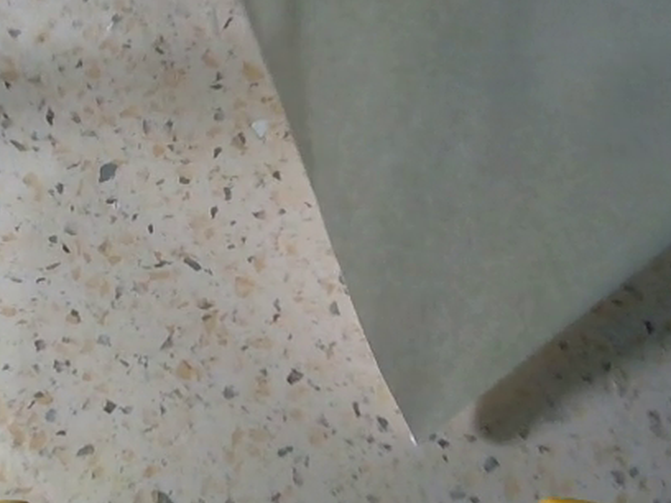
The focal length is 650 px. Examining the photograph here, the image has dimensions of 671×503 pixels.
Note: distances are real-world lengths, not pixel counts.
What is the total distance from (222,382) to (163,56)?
7.7 centimetres

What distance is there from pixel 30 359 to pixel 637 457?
135 mm

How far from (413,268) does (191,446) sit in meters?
0.06

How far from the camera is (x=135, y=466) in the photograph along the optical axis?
0.13 m

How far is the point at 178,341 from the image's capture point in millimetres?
137

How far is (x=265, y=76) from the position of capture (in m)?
0.15

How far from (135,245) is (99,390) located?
33 millimetres

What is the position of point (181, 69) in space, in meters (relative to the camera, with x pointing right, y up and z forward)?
(-0.036, 0.042, 0.150)

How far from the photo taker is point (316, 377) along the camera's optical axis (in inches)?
5.49

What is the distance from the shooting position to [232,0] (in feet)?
0.51

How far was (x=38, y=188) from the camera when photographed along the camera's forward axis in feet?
0.46

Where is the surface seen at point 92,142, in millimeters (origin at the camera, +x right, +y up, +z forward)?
(-55, 25, 144)

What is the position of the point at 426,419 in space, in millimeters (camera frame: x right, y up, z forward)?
(20, -37, 141)

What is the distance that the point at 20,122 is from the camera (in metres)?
0.14

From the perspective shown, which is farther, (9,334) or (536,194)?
(536,194)

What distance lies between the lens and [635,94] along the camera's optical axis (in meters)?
0.16

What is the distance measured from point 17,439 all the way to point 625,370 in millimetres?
135

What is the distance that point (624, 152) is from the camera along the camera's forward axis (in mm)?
160

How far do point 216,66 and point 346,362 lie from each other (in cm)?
7.5

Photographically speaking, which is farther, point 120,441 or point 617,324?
point 617,324
